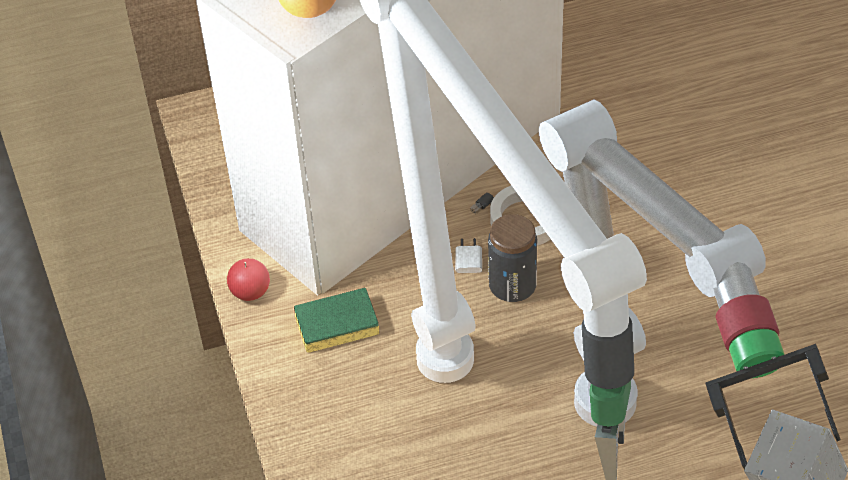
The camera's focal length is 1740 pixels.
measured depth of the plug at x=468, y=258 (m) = 2.59
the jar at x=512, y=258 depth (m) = 2.47
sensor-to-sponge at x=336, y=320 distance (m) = 2.51
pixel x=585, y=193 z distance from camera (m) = 2.15
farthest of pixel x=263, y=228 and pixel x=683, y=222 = pixel x=263, y=228
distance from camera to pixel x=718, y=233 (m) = 2.10
